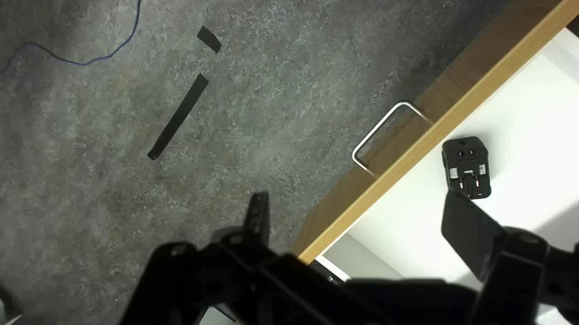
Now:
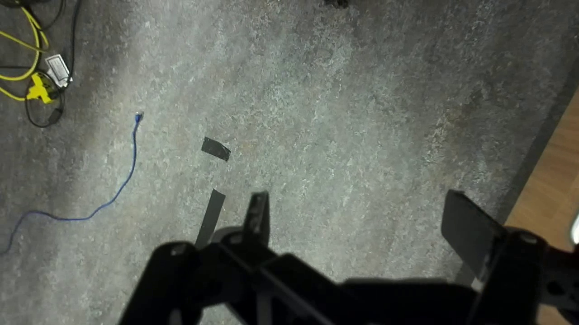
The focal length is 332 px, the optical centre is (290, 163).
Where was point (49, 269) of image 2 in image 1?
[42, 98]
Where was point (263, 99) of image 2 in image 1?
[261, 8]
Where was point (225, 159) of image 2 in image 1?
[216, 50]
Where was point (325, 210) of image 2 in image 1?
[285, 116]
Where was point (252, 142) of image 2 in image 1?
[242, 44]
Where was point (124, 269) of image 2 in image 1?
[111, 116]
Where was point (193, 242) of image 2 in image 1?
[174, 111]
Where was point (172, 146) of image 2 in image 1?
[171, 25]
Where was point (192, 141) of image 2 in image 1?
[191, 26]
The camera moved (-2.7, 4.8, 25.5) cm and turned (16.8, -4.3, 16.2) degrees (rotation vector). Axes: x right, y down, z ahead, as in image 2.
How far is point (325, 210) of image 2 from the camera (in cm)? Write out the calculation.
Match in image 1: (285, 116)
Lens distortion: small
Corrected for the turn = (285, 116) rotated by (-16.8, 4.3, -16.2) degrees = (311, 213)
Disparity in x = 311 - 325 = -14 px
Pixels from centre = 311 - 290 = 21 px
Depth = (focal length * move right - pixels from centre * move ahead) / disparity = (332 * (-2.7) - 21 * 25.5) / (-14) = (-896.4 - 535.5) / (-14) = -1431.9 / (-14) = 102.3 cm
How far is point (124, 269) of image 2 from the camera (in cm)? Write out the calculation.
Match in image 1: (111, 116)
Lens distortion: small
Corrected for the turn = (111, 116) rotated by (-16.8, 4.3, -16.2) degrees = (146, 261)
Disparity in x = 146 - 124 = 22 px
Pixels from centre = 146 - 290 = -144 px
Depth = (focal length * move right - pixels from centre * move ahead) / disparity = (332 * (-2.7) - (-144) * 25.5) / 22 = (-896.4 - (-3672)) / 22 = 2775.6 / 22 = 126.2 cm
